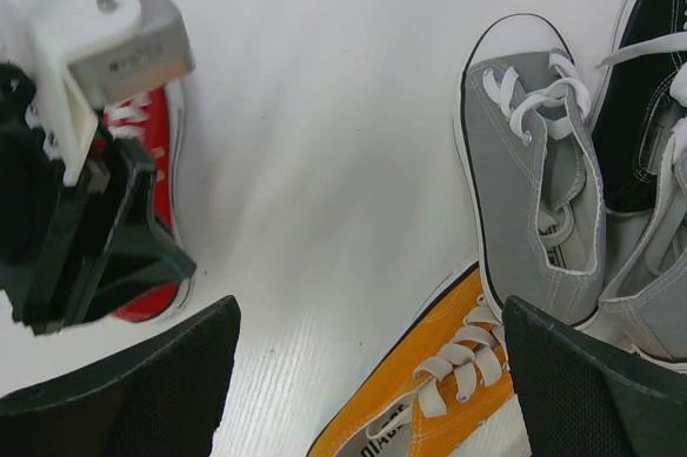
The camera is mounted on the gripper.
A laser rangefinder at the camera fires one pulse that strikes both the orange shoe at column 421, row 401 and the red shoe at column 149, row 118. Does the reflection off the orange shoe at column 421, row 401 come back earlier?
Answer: yes
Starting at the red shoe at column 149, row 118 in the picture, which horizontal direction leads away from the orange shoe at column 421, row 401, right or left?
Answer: left
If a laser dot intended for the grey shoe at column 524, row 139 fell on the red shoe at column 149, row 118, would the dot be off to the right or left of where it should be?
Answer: left
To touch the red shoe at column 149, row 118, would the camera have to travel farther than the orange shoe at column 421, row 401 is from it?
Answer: yes
